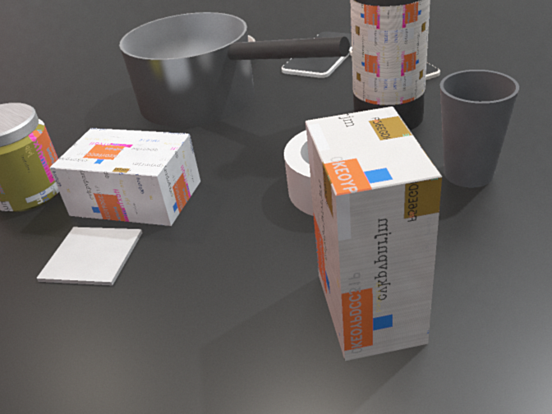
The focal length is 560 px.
Input: How far would I have to move to get from the box @ (374, 229) to the jar @ (10, 156) in a straight line?
Output: I get 41.5 cm.
Input: Checking: how far is the spot at (224, 25) from the pot @ (207, 74)?
Output: The distance is about 14.4 cm.
Input: What's the distance between the spot at (425, 327) and the spot at (83, 208)?
Output: Somewhere around 37.6 cm.
